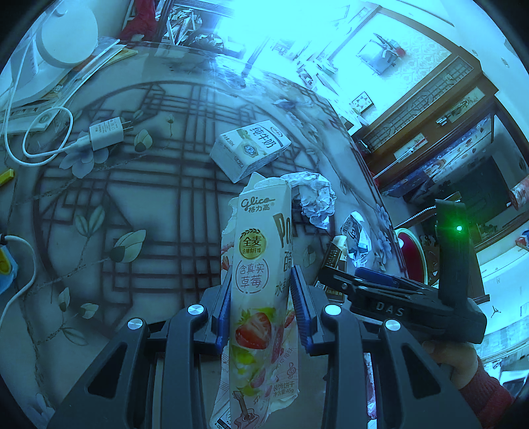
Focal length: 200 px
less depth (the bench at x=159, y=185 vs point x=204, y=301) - Point x=204, y=301
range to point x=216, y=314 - 7.4 centimeters
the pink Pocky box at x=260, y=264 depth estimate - 8.7 centimeters
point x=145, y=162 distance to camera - 19.8 centimeters
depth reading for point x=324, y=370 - 19.4 centimeters
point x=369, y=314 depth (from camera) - 12.5 centimeters
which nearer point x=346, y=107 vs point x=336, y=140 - Point x=336, y=140
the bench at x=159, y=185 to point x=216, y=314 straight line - 17.3 centimeters
